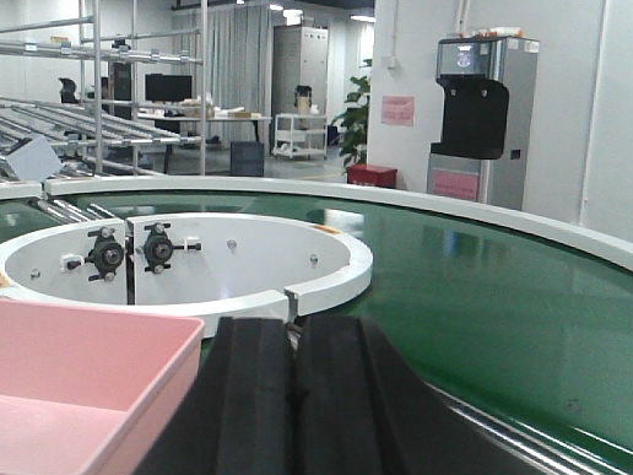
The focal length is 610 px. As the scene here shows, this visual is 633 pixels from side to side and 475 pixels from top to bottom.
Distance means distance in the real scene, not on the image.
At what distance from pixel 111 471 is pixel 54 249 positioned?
72.3cm

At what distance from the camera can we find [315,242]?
3.819 feet

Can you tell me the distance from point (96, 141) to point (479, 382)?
75.57 inches

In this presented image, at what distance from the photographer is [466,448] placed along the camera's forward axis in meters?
0.083

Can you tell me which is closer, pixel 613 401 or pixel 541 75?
pixel 613 401

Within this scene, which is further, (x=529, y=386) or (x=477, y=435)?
(x=529, y=386)

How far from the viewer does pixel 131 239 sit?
1170 millimetres

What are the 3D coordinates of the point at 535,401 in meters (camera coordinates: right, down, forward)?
(0.226, 0.169, 0.654)

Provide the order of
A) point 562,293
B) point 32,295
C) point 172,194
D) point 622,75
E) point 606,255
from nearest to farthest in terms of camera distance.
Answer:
point 32,295, point 562,293, point 606,255, point 172,194, point 622,75

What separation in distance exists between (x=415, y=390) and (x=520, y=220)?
4.472 feet

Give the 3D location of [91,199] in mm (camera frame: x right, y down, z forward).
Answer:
(-567, -96, 1511)

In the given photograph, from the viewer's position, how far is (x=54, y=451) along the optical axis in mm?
522

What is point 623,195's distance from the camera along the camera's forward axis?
2.951 metres

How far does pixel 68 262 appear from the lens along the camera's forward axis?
1.063m

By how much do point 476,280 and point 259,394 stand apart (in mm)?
986

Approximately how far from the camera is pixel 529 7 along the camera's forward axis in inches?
122.34

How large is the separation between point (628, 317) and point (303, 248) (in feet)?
1.830

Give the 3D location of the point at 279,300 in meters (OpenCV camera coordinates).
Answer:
(-0.050, 0.082, 0.806)

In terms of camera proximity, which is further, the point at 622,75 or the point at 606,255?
the point at 622,75

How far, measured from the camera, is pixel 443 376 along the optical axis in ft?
2.293

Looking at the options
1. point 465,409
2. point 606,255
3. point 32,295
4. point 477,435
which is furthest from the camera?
point 606,255

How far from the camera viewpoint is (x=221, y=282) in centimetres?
124.5

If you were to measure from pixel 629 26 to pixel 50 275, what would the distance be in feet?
9.240
